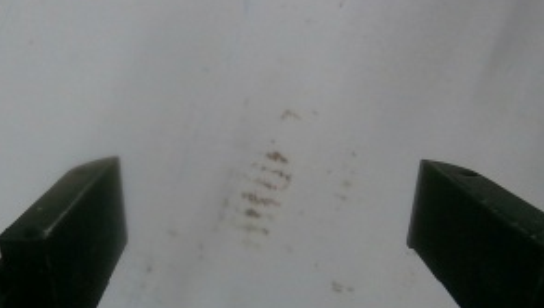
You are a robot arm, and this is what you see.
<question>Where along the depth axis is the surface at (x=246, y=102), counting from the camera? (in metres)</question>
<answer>0.302 m.</answer>
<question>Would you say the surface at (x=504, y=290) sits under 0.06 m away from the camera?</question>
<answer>No.</answer>
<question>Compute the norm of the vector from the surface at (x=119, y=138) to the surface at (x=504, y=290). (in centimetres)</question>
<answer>27.0 cm.</answer>
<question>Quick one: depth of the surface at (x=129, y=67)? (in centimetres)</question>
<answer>30.1 cm.</answer>
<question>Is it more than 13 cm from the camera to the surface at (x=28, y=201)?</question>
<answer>Yes.</answer>
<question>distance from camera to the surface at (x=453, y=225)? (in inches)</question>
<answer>3.6 in.</answer>
